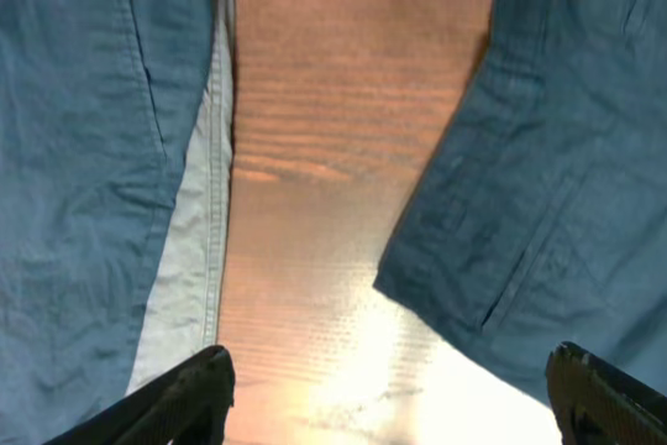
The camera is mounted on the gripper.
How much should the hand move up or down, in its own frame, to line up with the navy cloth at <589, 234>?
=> down by 0.075m
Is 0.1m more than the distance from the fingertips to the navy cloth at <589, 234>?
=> nope
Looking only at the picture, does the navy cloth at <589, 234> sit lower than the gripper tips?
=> nope
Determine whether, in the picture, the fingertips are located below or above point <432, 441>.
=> above
